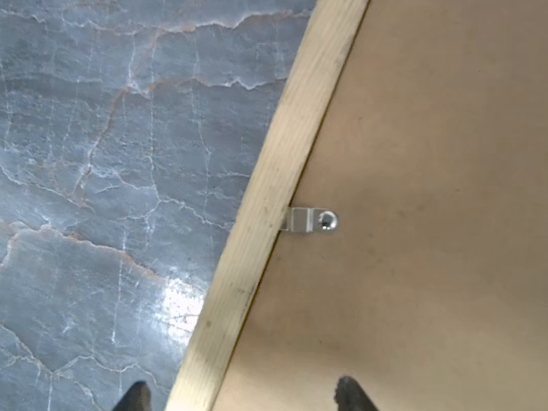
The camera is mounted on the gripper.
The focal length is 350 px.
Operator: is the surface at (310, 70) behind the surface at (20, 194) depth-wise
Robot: no
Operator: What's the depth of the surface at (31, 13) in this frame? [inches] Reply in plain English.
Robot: The surface at (31, 13) sits 5.2 inches from the camera.
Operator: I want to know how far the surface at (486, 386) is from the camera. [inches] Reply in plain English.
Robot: The surface at (486, 386) lies at roughly 4.9 inches from the camera.
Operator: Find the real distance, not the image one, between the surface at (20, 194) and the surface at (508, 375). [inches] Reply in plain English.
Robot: The segment joining the surface at (20, 194) and the surface at (508, 375) has a length of 7.6 inches.
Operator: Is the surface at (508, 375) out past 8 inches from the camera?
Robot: no
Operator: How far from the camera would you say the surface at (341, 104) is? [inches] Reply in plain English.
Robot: In this image, the depth of the surface at (341, 104) is roughly 4.7 inches.
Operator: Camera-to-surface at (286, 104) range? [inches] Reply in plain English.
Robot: Measured from the camera, the surface at (286, 104) is 4.4 inches away.
